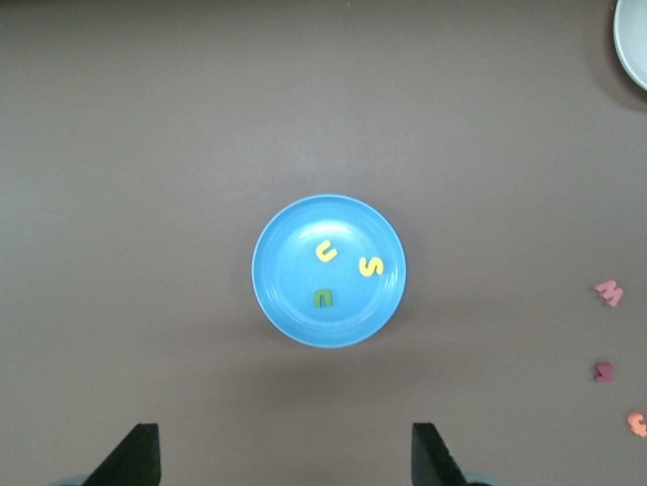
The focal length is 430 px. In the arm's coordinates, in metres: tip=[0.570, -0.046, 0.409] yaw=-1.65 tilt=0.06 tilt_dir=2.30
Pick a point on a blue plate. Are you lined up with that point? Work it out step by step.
Blue plate: at (290, 276)
Going straight down, the gripper lands at: (319, 277)
Offset right in the image ≈ -0.038 m
Offset up in the image ≈ 0.002 m
Image right, in the arm's axes = (cos(yaw), sin(yaw)) = (cos(-1.65), sin(-1.65)) = (-0.079, -0.997)
Image up, in the arm's axes = (-sin(yaw), cos(yaw)) = (0.997, -0.079)
Move = offset right × image right + offset up × image up = -0.038 × (-0.079, -0.997) + 0.002 × (0.997, -0.079) = (0.005, 0.038) m
New position = tip + move = (0.570, -0.046) + (0.005, 0.038) = (0.575, -0.008) m
Distance to move = √(0.005² + 0.038²) = 0.038 m
Lined up (within 0.02 m)? 0.038 ≥ 0.02, so no
